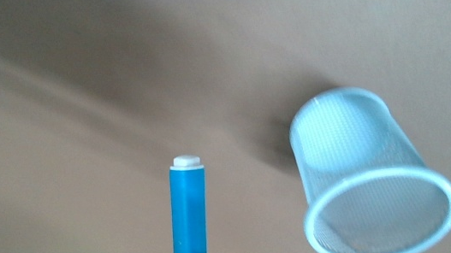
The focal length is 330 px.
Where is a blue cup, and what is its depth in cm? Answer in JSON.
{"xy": [380, 208], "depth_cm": 24.9}
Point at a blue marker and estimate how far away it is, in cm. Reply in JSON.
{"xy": [186, 173], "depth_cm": 14.1}
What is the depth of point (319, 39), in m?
0.230
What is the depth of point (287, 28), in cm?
22.7
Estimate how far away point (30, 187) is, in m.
0.336
